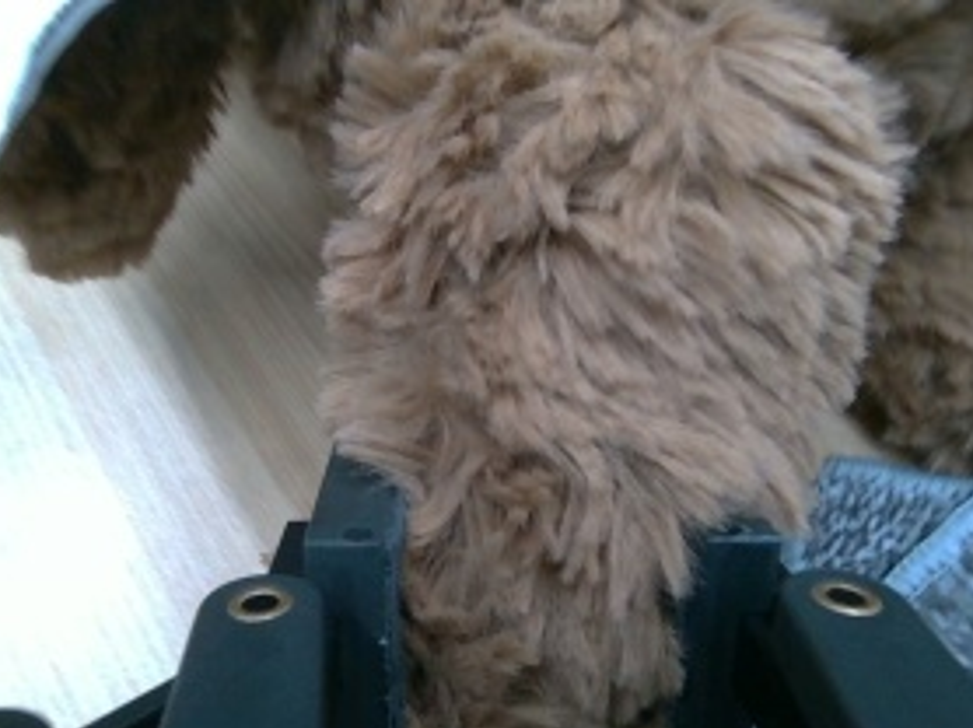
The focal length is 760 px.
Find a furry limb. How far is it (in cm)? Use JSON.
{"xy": [617, 162], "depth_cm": 7.4}
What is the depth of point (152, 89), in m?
0.098
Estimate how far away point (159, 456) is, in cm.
15.2
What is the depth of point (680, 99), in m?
0.074
